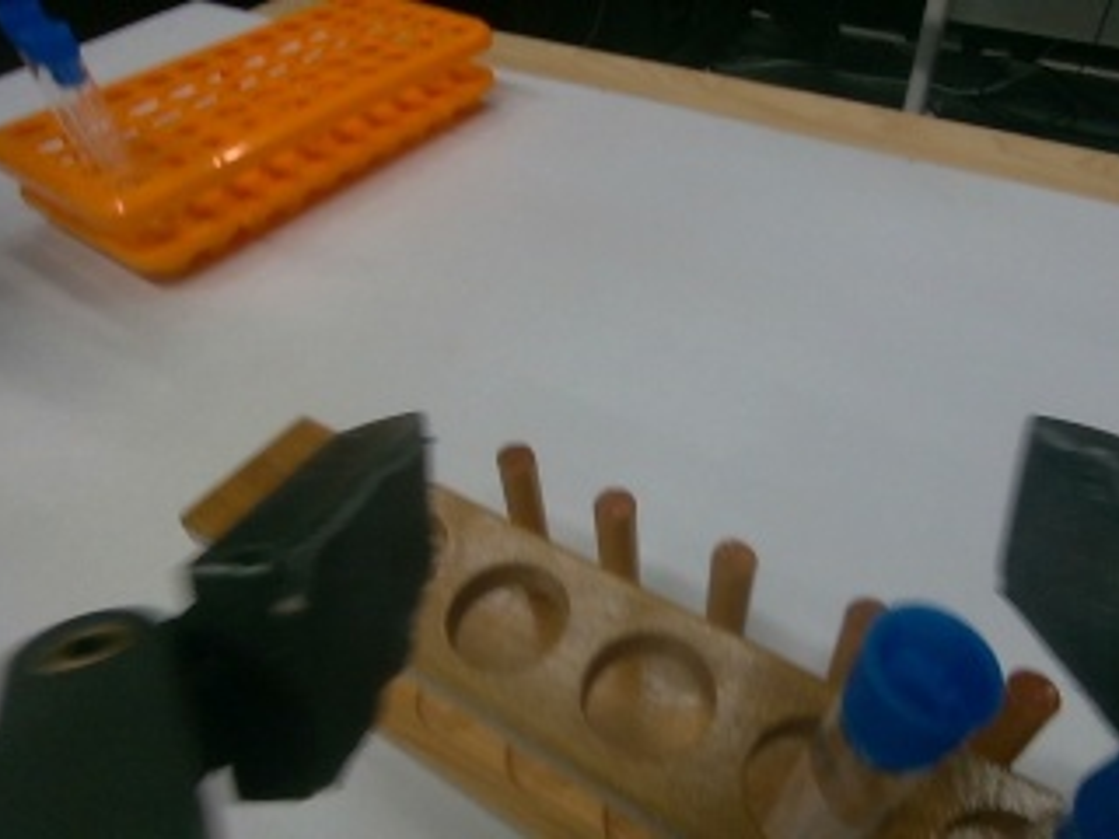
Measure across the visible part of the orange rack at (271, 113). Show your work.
Real size ≈ 23.8 cm
Edges: (49, 216), (480, 51)
Apparent size = √((480 - 49)² + (216 - 51)²) = 462 px
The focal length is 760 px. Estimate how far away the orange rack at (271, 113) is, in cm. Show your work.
Depth = focal length · real size / apparent size = 760 · 23.8 / 462 = 39.2 cm
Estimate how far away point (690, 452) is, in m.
0.28
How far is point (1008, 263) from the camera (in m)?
0.35
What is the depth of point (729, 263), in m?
0.36
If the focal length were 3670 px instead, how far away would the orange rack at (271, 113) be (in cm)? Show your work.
Depth = focal length · real size / apparent size = 3670 · 23.8 / 462 = 189.1 cm
